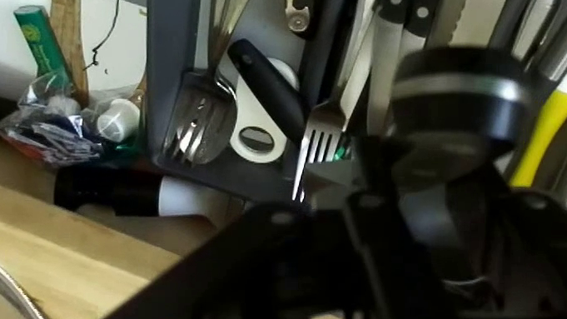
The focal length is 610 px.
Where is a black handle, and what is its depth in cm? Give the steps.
Position in the image: (277, 96)
Endpoints: (237, 41), (303, 131)
Apparent span = √((303 - 237)² + (131 - 41)²) = 112 px
Actual span ≈ 8.2 cm
Distance = focal length · actual span / apparent span = 610 · 8.2 / 112 = 44.7 cm
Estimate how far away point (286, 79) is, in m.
0.449
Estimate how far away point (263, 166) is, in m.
0.513
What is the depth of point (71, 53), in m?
0.514
